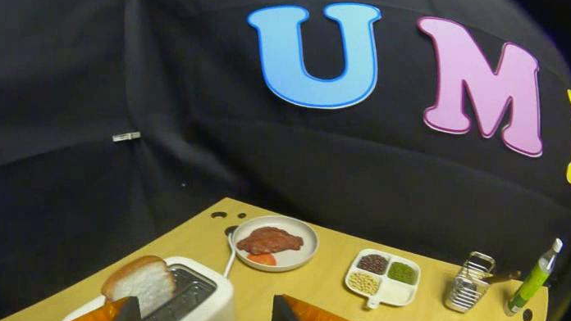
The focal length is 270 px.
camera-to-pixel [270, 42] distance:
640 mm
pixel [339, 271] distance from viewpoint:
518 mm
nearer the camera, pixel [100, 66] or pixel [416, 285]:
pixel [416, 285]
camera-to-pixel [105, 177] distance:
738 mm
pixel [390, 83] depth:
560 mm
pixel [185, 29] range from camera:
720 mm
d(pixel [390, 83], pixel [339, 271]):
477 mm
